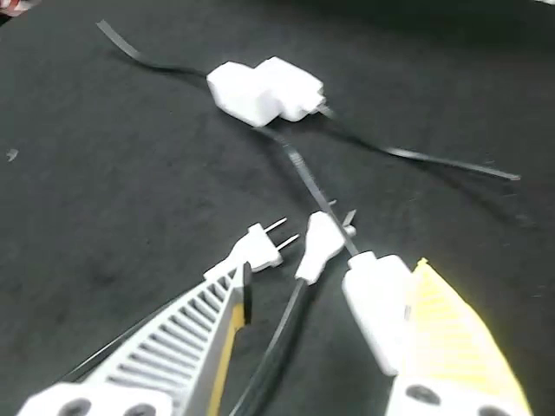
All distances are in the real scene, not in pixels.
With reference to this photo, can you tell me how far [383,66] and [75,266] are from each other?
9.83 inches

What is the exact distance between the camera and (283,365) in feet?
0.611

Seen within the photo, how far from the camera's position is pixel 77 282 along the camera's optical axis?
21.6 centimetres

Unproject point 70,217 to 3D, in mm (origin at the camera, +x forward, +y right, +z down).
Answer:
(240, -119, 9)

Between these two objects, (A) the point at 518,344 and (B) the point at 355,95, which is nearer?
(A) the point at 518,344

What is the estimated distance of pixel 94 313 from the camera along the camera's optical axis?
0.676 feet

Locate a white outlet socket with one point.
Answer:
(377, 303)

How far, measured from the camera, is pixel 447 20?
0.324m

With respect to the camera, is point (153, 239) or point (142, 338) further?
point (153, 239)

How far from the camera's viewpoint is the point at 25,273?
221 millimetres

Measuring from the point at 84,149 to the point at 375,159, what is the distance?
194mm

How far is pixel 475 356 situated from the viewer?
86mm

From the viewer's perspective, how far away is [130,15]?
356 millimetres

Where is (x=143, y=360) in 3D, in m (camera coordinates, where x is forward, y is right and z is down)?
(0.085, -0.027, 0.034)

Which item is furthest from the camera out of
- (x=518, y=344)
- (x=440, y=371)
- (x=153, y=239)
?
(x=153, y=239)

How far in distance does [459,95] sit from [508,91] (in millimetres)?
35

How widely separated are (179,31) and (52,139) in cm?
14.0

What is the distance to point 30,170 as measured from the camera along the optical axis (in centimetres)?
26.3
